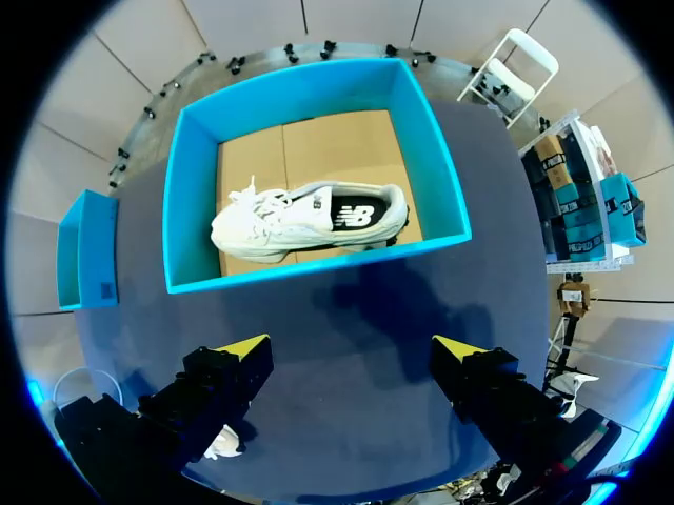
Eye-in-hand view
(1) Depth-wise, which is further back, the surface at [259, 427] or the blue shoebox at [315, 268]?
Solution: the surface at [259, 427]
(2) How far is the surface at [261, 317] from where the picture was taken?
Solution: about 0.345 meters
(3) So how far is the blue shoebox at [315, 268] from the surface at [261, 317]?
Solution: about 0.197 meters
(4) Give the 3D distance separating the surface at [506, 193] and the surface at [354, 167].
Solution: about 0.322 meters
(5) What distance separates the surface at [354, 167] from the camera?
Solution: about 0.360 meters
